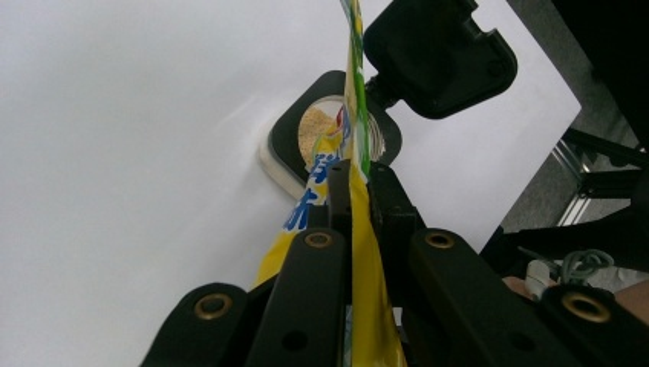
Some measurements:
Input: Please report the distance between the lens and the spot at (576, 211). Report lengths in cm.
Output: About 137.0 cm from the camera.
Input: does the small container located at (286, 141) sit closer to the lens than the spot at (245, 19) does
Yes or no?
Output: Yes
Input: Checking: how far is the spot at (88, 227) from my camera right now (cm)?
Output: I'd say 23.8 cm.
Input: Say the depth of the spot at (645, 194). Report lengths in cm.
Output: 32.7 cm or so.
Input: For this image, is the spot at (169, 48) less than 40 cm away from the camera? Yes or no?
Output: Yes
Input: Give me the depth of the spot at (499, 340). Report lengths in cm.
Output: Close to 4.9 cm.
